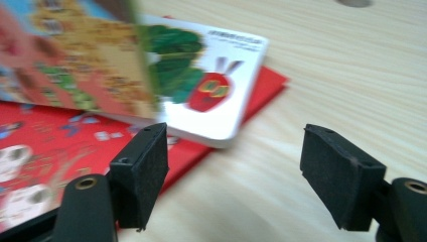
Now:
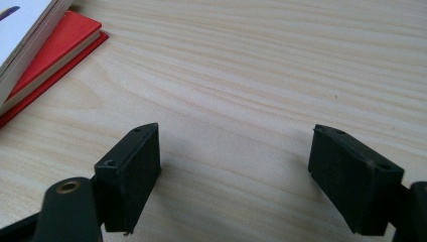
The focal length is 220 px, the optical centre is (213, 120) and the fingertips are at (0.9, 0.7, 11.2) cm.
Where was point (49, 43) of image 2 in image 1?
[257, 89]
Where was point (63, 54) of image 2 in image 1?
[264, 97]
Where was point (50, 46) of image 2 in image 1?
[257, 91]
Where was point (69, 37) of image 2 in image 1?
[267, 85]
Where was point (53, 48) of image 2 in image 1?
[259, 92]
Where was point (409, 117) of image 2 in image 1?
out of view
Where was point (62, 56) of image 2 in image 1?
[264, 99]
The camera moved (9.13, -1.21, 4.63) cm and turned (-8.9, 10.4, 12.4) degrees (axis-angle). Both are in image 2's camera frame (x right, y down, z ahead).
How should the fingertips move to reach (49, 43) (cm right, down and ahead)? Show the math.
In image 1: (257, 89)
Lens distortion: small
Corrected for the turn = (257, 89) rotated by (8.9, -10.4, -12.4) degrees = (206, 49)
Parallax in x = 206 − 49 = 157 px
Pixels from centre = 206 − 213 = -7 px
Depth = (focal length × move right − pixels from centre × move ahead) ÷ parallax = (220 × 9.13 − (-7) × 4.63) ÷ 157 = (2008.6 − (-32.41)) ÷ 157 = 2041.01 ÷ 157 = 13.0 cm
Right of the camera = (x − centre x) × depth ÷ focal length = (49 − 213) × 13.0 ÷ 220 = -9.7 cm
Down from the camera = (y − centre y) × depth ÷ focal length = (43 − 120) × 13.0 ÷ 220 = -4.5 cm
From the fingertips = (right, down, depth) − fingertips = (-9.7, -4.5, 13.0) − (0.9, 0.7, 11.2) = (-10.6, -5.2, 1.8) cm
Between the fingers? no
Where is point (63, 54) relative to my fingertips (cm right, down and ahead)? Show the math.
In image 1: (264, 97)
Lens distortion: small
Corrected for the turn = (264, 97) rotated by (8.9, -10.4, -12.4) degrees = (215, 56)
Parallax in x = 215 − 63 = 152 px
Pixels from centre = 215 − 213 = 2 px
Depth = (focal length × move right − pixels from centre × move ahead) ÷ parallax = (220 × 9.13 − 2 × 4.63) ÷ 152 = (2008.6 − 9.26) ÷ 152 = 1999.34 ÷ 152 = 13.2 cm
Right of the camera = (x − centre x) × depth ÷ focal length = (63 − 213) × 13.2 ÷ 220 = -9.0 cm
Down from the camera = (y − centre y) × depth ÷ focal length = (54 − 120) × 13.2 ÷ 220 = -4.0 cm
From the fingertips = (right, down, depth) − fingertips = (-9.0, -4.0, 13.2) − (0.9, 0.7, 11.2) = (-9.9, -4.7, 2.0) cm
Between the fingers? no
